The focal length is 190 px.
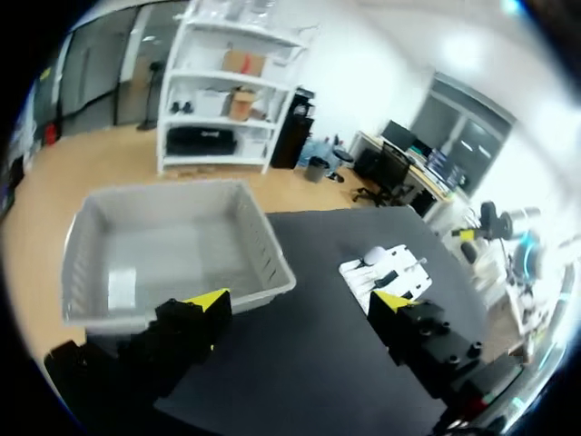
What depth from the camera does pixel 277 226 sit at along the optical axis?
416mm

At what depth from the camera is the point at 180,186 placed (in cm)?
30.2

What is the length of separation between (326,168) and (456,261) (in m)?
1.81

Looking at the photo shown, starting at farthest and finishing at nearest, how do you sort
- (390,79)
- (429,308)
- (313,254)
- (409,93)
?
1. (409,93)
2. (390,79)
3. (313,254)
4. (429,308)

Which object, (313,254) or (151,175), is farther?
(151,175)

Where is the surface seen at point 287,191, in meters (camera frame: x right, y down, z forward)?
(-0.122, -0.320, 1.961)

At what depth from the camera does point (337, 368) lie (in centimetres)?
22.2

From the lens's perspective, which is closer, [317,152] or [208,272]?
[208,272]

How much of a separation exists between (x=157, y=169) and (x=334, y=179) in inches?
87.82

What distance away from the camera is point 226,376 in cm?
17.2

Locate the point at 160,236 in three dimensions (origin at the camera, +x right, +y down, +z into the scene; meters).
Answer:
(-0.260, 0.027, 0.288)

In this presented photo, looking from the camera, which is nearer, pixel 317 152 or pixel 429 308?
pixel 429 308

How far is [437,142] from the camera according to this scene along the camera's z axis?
231.6cm

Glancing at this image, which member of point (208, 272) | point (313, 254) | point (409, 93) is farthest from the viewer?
point (409, 93)

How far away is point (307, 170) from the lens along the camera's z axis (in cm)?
226.7

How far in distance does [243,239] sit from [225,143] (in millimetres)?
1687

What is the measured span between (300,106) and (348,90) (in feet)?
2.66

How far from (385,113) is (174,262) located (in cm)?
333.6

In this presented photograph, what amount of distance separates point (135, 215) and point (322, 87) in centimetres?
240.1

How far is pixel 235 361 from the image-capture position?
19.3cm

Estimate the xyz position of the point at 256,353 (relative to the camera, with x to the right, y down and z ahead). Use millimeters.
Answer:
(-58, 180, 211)

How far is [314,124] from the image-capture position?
7.476ft

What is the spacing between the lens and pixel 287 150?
2152 millimetres
